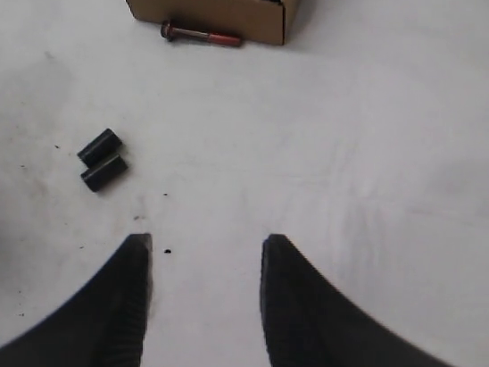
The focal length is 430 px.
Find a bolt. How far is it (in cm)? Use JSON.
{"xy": [170, 31], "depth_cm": 39.5}
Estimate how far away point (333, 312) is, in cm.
7.9
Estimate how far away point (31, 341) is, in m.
0.069
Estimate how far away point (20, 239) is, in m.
0.341
